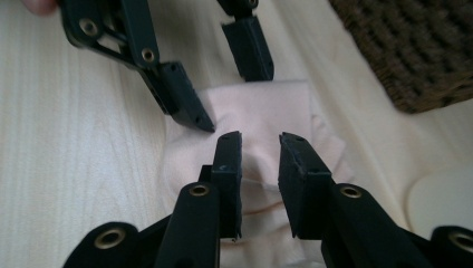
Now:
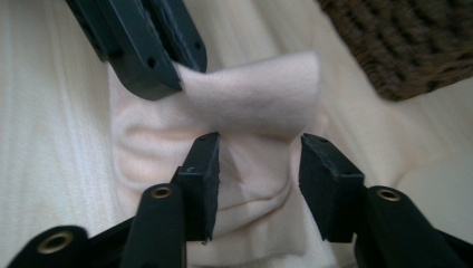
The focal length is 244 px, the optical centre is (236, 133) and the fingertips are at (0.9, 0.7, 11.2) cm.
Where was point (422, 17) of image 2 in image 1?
[438, 39]
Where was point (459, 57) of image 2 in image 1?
[471, 76]
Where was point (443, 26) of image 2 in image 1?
[457, 48]
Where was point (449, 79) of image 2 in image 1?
[462, 96]
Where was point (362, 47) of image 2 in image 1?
[381, 63]
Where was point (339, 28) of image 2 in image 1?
[361, 45]
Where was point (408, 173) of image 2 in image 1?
[421, 180]
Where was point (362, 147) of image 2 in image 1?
[378, 154]
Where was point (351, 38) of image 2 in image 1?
[372, 55]
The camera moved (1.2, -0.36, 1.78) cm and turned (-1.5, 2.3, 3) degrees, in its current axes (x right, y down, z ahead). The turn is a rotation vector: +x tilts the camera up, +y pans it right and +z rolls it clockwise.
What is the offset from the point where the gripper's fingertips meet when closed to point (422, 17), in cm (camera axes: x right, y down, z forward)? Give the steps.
Match in image 1: (438, 39)
Lens distortion: small
Without the rotation = (438, 39) rotated by (1.5, -2.3, -3) degrees = (419, 25)
Parallax in y = 25 - 17 = 8 px, too small to triangulate
Estimated depth: about 11.9 cm
Right of the camera: about 9.2 cm
Down from the camera: about -5.8 cm
From the fingertips = (right, down, depth) - fingertips = (9.2, -5.8, 11.9) - (0.9, 0.7, 11.2) = (8.3, -6.5, 0.7) cm
If I closed now, would that point be between the fingertips? no
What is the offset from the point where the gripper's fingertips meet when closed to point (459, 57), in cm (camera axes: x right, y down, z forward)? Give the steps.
Match in image 1: (471, 76)
Lens distortion: small
Without the rotation = (471, 76) rotated by (1.5, -2.3, -3) degrees = (451, 60)
Parallax in x = 451 - 459 = -8 px, too small to triangulate
Estimated depth: about 11.9 cm
Right of the camera: about 11.0 cm
Down from the camera: about -3.8 cm
From the fingertips = (right, down, depth) - fingertips = (11.0, -3.8, 11.9) - (0.9, 0.7, 11.2) = (10.1, -4.5, 0.7) cm
If I closed now, would that point be between the fingertips? no
